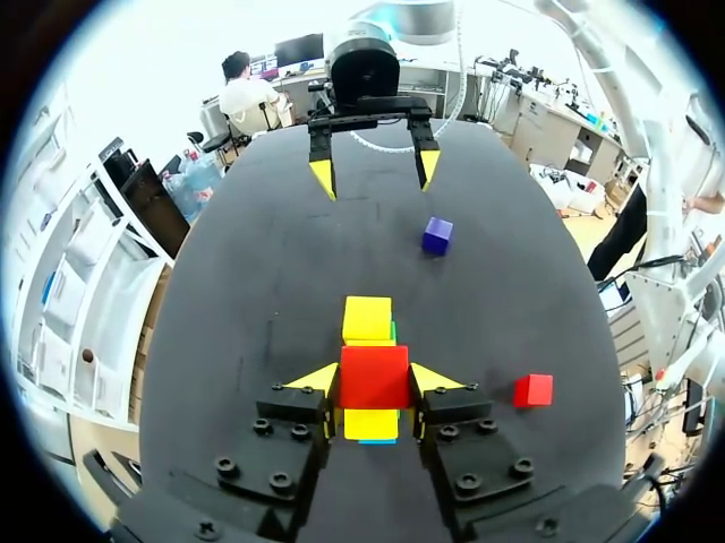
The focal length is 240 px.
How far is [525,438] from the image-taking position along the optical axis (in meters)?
0.17

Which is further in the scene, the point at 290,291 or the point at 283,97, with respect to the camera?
the point at 283,97

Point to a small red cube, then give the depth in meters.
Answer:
(374, 377), 0.101 meters

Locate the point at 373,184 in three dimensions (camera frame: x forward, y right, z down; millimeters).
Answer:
(373, 0, -151)

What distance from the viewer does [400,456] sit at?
0.565ft

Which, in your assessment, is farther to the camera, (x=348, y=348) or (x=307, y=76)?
(x=307, y=76)

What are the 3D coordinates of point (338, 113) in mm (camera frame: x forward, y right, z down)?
(215, -39, -179)

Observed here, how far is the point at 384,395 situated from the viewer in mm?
98

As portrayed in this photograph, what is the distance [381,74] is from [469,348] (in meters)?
0.30

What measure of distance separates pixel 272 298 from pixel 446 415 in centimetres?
24.7

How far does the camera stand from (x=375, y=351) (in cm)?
10.8

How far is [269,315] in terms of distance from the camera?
254mm

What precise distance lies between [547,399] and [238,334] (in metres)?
0.34

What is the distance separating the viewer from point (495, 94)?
64.93 inches

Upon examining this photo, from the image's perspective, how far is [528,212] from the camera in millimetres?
339

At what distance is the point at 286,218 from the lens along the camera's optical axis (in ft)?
1.11

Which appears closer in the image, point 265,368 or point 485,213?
point 265,368

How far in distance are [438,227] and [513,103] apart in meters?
2.39
